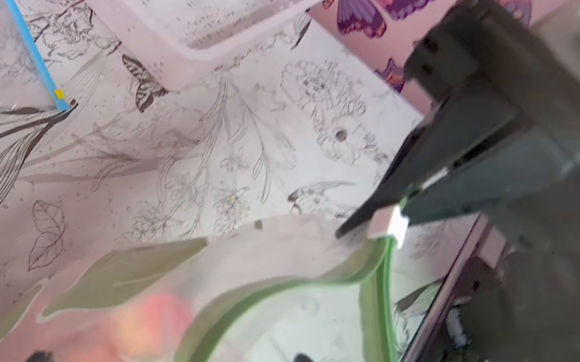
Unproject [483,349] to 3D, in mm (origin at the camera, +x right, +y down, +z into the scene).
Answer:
(186, 160, 522)

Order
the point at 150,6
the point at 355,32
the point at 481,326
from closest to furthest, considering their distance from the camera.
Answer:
the point at 481,326
the point at 150,6
the point at 355,32

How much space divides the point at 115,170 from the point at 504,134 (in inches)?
14.07

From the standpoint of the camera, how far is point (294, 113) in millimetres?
609

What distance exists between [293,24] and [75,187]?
1.536 feet

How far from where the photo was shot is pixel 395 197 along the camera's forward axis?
0.629ft

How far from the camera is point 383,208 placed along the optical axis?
0.19 metres

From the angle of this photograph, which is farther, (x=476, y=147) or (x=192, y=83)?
(x=192, y=83)

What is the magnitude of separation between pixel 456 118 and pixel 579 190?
5.9 centimetres

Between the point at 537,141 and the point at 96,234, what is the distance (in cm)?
35.0

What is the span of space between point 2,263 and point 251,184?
0.926 ft

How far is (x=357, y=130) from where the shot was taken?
652mm

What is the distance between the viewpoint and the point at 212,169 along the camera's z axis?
495mm

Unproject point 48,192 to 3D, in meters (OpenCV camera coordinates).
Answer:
(-0.242, 0.013, 0.380)

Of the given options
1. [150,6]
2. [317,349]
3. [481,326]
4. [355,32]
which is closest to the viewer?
[317,349]

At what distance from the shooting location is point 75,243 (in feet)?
1.22

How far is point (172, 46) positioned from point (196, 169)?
139 millimetres

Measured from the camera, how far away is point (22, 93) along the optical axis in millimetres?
411

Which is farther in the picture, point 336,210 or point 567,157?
point 336,210

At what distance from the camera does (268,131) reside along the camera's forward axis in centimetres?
56.9

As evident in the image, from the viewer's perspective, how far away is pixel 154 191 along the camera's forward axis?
442 millimetres

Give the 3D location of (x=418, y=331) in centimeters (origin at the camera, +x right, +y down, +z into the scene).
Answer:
(12.8, 15.0, 52.8)

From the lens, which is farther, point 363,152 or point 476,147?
point 363,152
